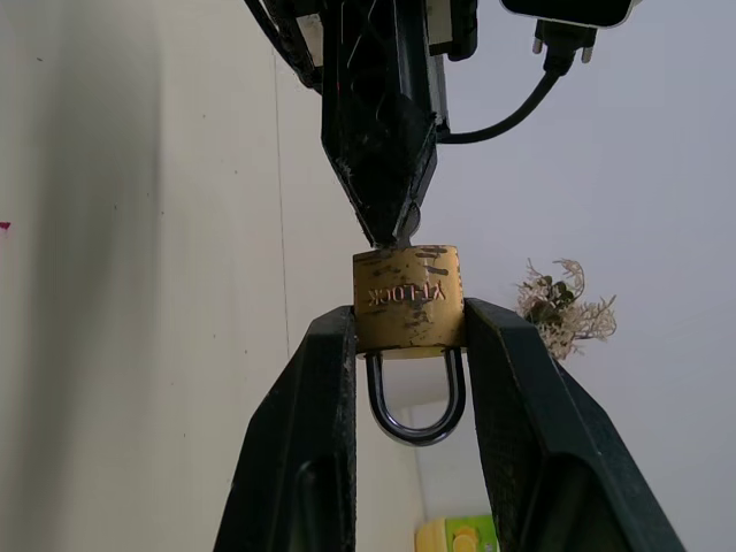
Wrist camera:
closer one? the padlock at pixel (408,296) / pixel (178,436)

The padlock at pixel (408,296)

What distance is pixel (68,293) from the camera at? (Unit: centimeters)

15.3cm

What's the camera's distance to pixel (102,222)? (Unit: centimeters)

17.6cm

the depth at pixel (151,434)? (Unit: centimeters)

17.6cm

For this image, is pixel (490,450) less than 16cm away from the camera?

Yep

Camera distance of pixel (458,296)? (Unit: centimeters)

10.0cm

